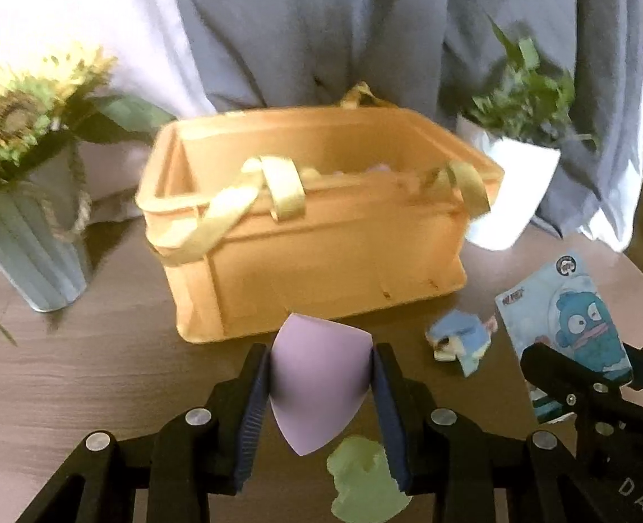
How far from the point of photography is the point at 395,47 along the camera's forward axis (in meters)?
0.340

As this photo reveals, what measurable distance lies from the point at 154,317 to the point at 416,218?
258 mm

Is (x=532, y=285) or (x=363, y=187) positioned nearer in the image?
(x=532, y=285)

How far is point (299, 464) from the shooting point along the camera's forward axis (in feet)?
0.692

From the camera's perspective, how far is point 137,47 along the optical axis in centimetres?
28.9

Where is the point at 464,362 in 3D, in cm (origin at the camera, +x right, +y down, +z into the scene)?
(11.8, 8.3, 26.0)

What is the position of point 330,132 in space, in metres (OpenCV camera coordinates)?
(0.010, -0.146, 0.373)

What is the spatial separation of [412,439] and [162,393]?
24.0 centimetres

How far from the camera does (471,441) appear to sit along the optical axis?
0.214ft

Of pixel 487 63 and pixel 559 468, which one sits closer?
pixel 559 468

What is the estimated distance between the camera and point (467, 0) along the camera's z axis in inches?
13.43

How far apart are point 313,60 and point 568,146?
395 mm

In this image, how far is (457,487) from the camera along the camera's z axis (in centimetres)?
5.2

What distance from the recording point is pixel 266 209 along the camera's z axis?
211 millimetres

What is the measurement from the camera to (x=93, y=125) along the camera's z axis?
29.4 cm

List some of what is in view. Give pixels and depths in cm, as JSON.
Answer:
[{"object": "lilac makeup sponge", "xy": [316, 384], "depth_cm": 10.6}, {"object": "green soft toy", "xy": [366, 485], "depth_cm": 17.2}, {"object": "small blue plush", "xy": [462, 339], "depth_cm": 25.9}, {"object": "open orange basket", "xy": [313, 215], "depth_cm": 23.4}]

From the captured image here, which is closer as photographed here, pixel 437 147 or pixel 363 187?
pixel 363 187

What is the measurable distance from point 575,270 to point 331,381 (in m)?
0.126
